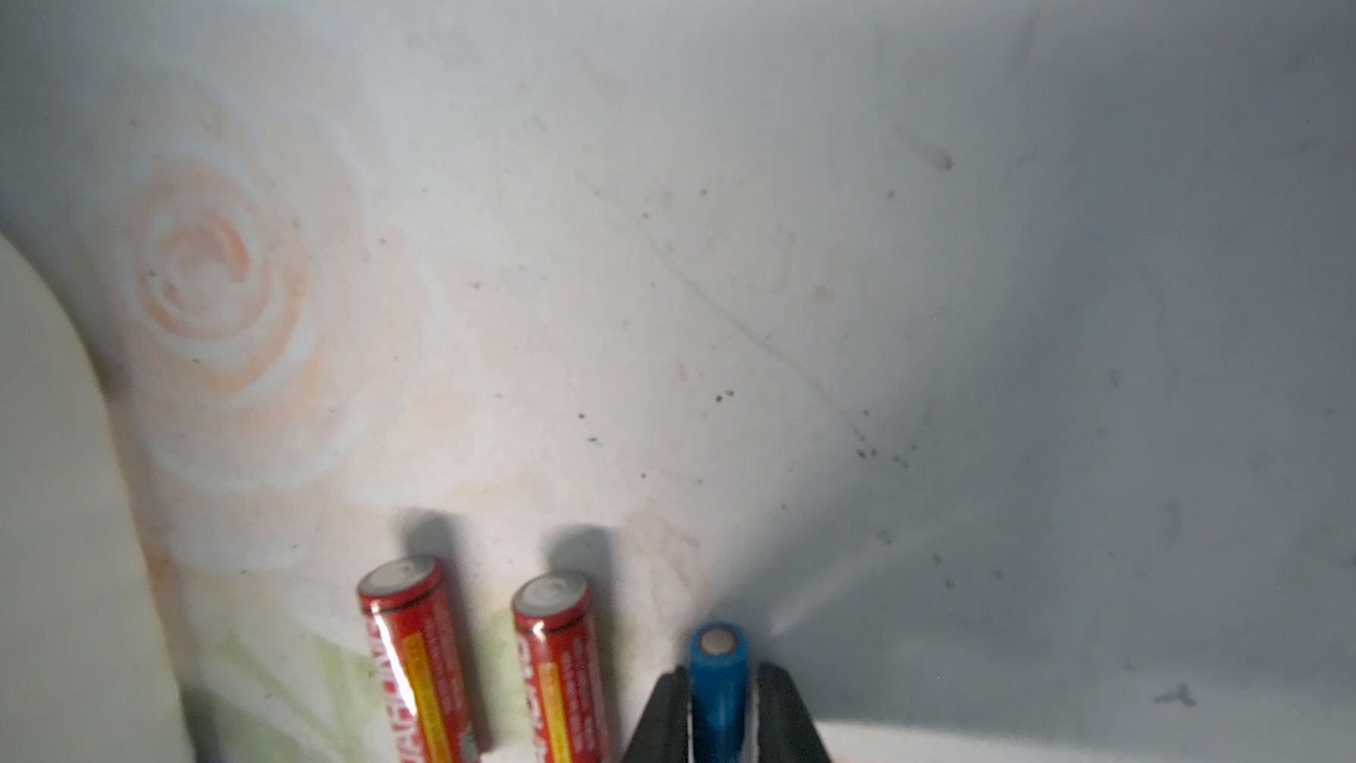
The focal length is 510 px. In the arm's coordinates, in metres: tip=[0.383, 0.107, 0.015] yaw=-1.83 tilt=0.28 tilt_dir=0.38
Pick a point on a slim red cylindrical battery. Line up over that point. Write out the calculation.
Slim red cylindrical battery: at (402, 590)
Spot straight below the gripper: (707, 685)
Offset right in the image ≈ -0.054 m
Offset up in the image ≈ 0.018 m
Image right, in the arm's axes = (cos(yaw), sin(yaw)) = (cos(-1.83), sin(-1.83)) = (-0.256, -0.967)
Image up, in the arm's axes = (-sin(yaw), cos(yaw)) = (0.967, -0.256)
Move = offset right × image right + offset up × image up = -0.054 × (-0.256, -0.967) + 0.018 × (0.967, -0.256) = (0.031, 0.048) m
Goal = tip + move = (0.383, 0.107) + (0.031, 0.048) = (0.414, 0.155) m
Length of the move = √(0.031² + 0.048²) = 0.057 m
Already lined up (within 0.02 m)? 0.057 ≥ 0.02, so no
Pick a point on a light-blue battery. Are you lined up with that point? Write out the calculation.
Light-blue battery: at (721, 647)
Spot straight below the gripper: (707, 685)
Offset right in the image ≈ 0.003 m
Offset up in the image ≈ 0.010 m
Image right, in the arm's axes = (cos(yaw), sin(yaw)) = (cos(-1.83), sin(-1.83)) = (-0.256, -0.967)
Image up, in the arm's axes = (-sin(yaw), cos(yaw)) = (0.967, -0.256)
Move = offset right × image right + offset up × image up = 0.003 × (-0.256, -0.967) + 0.010 × (0.967, -0.256) = (0.009, -0.005) m
Goal = tip + move = (0.383, 0.107) + (0.009, -0.005) = (0.392, 0.102) m
Length of the move = √(0.009² + (-0.005)²) = 0.010 m
Lined up (within 0.02 m)? 0.010 < 0.02, so yes
